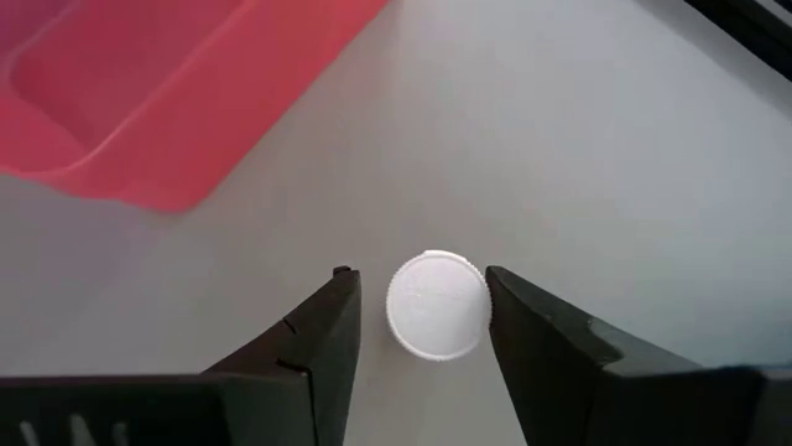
Is less or more of the pink bin at (139,73) found on the photo's right half than on its left half?
Answer:
less
Suppose a half-photo thumbnail must exclude the part of the pink bin at (139,73). Which half, right or left, should it show?
Answer:
right
